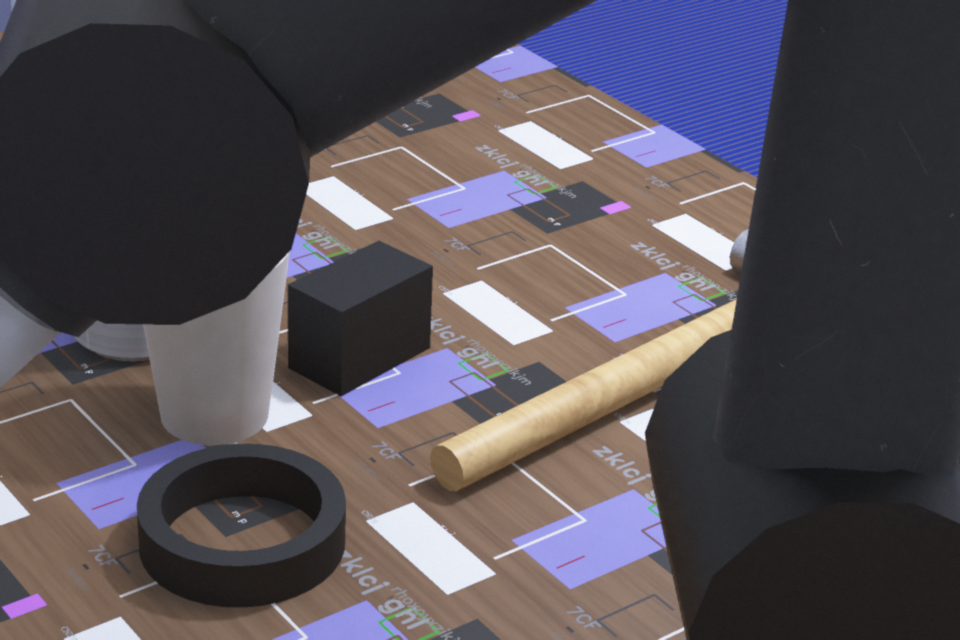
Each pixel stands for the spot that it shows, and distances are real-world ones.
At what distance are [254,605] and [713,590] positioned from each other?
353 millimetres

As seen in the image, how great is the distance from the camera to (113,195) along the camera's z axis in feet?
2.00

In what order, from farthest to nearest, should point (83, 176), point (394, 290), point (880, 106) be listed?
point (394, 290) → point (83, 176) → point (880, 106)

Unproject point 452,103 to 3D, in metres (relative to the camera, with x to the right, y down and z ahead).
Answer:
(-0.019, -0.152, 1.409)

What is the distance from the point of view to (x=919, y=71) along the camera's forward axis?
0.55 meters

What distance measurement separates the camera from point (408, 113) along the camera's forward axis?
1.39 meters

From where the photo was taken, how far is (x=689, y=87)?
3.31m

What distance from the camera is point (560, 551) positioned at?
0.97 metres

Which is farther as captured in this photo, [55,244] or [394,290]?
[394,290]

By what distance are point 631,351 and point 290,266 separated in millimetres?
231

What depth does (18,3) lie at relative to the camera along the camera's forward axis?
2.153 ft

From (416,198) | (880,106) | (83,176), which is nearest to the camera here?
(880,106)

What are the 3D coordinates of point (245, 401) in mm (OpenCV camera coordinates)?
(-120, 42, 1024)

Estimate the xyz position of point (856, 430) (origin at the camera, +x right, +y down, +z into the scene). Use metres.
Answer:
(0.115, 0.034, 0.613)

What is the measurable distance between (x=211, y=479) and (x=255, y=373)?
0.208ft

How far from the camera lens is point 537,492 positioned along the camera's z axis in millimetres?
1010

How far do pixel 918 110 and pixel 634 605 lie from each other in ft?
1.40

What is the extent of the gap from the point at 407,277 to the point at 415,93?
473mm

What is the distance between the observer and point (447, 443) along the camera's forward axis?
999mm

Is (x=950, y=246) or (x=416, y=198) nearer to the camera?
(x=950, y=246)

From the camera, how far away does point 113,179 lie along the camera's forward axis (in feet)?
1.99

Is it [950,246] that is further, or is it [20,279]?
[20,279]

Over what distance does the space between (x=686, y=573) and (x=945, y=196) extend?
151 millimetres
